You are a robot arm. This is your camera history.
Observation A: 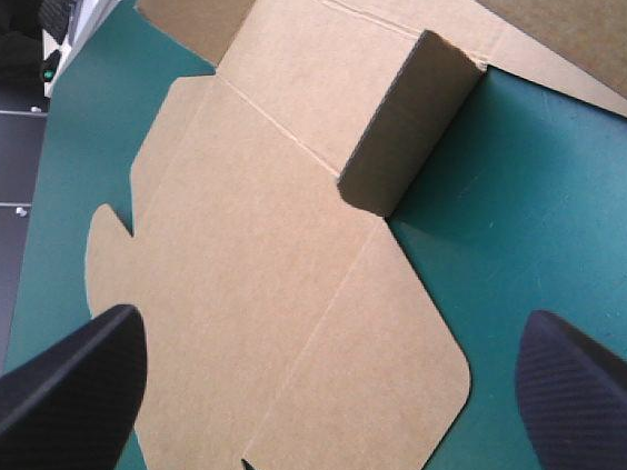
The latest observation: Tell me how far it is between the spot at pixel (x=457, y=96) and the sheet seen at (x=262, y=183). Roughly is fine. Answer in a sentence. I'd say 179 mm.
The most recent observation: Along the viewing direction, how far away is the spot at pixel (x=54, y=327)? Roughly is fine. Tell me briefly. 672 mm from the camera.
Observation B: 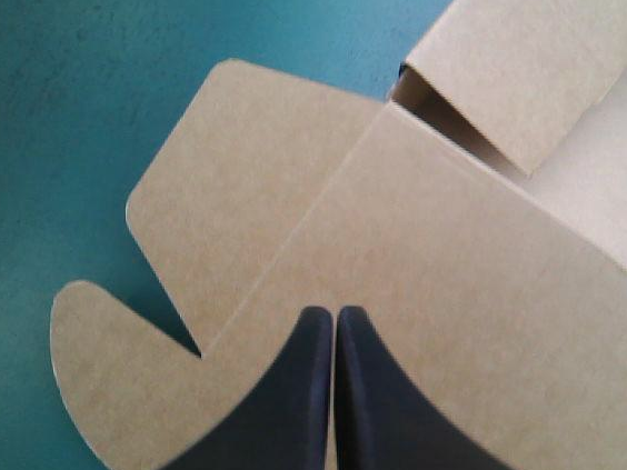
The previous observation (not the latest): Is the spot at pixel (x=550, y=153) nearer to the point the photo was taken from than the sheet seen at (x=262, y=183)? yep
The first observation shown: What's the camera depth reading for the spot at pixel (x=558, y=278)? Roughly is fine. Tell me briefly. 237 mm from the camera.
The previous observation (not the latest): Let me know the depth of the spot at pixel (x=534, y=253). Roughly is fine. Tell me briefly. Depth: 248 mm.
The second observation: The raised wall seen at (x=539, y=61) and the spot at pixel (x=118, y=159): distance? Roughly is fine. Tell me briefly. Somewhere around 281 mm.
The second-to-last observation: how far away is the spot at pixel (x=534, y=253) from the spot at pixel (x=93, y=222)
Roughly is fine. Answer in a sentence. It's about 548 mm.
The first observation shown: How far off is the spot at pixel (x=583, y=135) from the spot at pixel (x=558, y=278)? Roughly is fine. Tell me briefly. Just about 66 mm.
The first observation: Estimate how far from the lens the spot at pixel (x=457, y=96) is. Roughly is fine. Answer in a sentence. I'd estimate 290 mm.
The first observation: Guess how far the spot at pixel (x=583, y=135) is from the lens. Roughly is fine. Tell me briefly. About 243 mm.
